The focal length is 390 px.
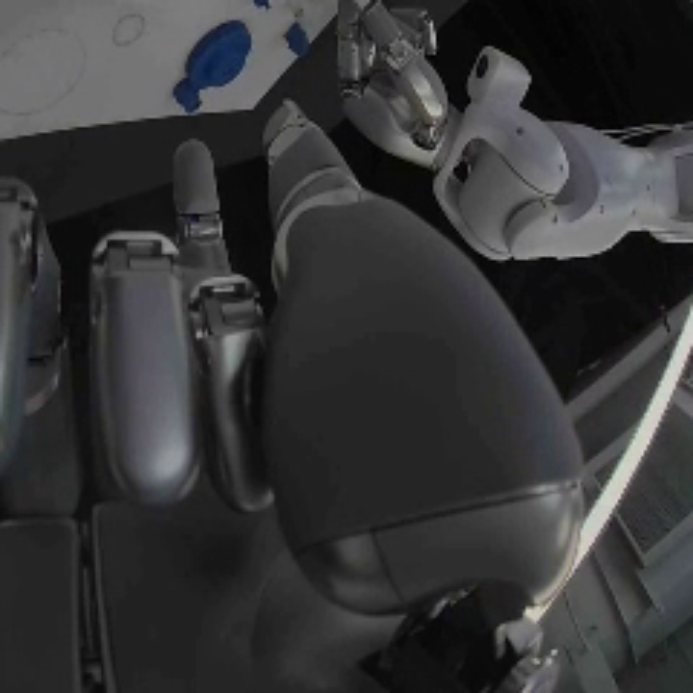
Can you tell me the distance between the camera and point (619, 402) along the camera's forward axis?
2.277m

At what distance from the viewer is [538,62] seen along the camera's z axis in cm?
118.0

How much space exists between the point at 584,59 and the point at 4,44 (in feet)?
5.371

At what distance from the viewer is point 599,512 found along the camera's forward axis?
1.294 m

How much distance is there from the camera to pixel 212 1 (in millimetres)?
209

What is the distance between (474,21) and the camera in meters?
1.136

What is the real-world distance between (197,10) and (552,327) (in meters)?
1.418

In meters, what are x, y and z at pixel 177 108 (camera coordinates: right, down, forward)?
(-0.155, -0.172, 0.303)

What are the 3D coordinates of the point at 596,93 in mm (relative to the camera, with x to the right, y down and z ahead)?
(973, -687, 1171)

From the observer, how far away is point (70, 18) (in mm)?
139

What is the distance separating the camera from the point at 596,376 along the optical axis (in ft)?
8.303

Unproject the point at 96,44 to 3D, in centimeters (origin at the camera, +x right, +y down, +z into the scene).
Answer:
(-15.1, -14.1, 16.9)

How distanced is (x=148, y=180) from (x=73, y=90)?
0.228 meters

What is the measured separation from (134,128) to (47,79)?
12.9 centimetres

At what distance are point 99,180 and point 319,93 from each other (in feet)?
1.204

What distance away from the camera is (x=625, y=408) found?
2216 mm

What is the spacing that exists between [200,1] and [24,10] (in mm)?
124

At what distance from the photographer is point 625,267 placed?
3.939 feet
